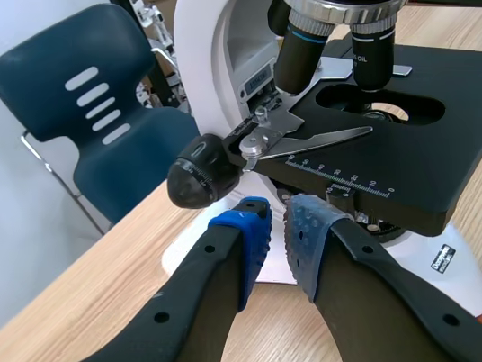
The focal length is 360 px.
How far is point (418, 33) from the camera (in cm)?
59.2
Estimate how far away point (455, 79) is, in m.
0.21
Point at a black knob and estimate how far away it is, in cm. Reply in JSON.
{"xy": [201, 176], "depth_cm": 27.9}
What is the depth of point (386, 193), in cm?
16.8
